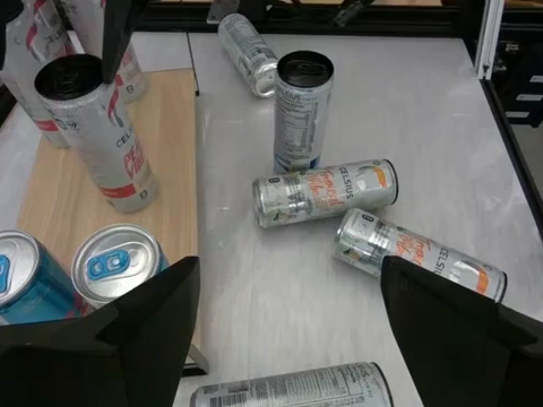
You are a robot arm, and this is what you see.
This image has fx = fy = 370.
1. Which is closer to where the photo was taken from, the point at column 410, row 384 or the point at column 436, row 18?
The point at column 410, row 384.
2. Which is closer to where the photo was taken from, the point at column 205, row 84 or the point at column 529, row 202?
The point at column 529, row 202.
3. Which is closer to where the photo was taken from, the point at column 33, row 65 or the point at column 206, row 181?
The point at column 33, row 65.
